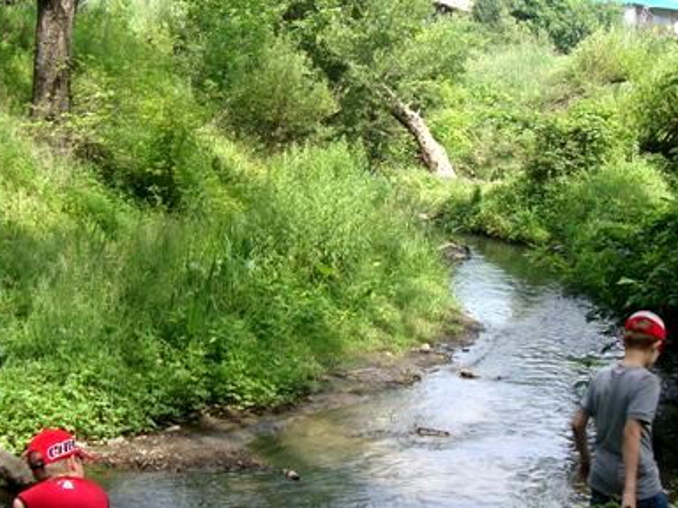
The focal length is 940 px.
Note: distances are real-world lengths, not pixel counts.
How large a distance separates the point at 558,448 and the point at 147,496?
15.3 ft

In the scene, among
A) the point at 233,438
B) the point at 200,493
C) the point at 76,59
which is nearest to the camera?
the point at 200,493

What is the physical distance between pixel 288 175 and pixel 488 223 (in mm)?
14533

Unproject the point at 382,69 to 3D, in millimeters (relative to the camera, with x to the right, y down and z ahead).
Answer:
(1350, -5664, 29160)

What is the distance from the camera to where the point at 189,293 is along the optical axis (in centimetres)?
1142

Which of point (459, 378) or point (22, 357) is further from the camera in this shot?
point (459, 378)

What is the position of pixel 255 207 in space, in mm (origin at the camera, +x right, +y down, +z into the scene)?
(-1297, -722, 14747)

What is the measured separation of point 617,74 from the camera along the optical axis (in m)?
38.1

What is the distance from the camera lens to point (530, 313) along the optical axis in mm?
18598

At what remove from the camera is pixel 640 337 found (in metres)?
5.42

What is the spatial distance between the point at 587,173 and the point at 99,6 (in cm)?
1476

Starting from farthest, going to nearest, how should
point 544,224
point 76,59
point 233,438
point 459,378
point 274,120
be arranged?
point 544,224
point 274,120
point 76,59
point 459,378
point 233,438

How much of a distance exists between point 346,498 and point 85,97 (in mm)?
9481

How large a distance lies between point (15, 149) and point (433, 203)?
2013 cm

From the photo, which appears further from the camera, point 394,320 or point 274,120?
point 274,120

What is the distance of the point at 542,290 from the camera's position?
21429mm

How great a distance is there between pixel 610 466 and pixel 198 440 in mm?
5353

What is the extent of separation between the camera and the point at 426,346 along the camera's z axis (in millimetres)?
14776

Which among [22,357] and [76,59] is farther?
[76,59]

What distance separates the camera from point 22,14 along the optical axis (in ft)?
59.1

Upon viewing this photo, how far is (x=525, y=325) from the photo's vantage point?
17.4 m

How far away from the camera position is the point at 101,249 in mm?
11600

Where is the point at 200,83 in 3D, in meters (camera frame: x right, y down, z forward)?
(-2.88, -3.54, 19.88)
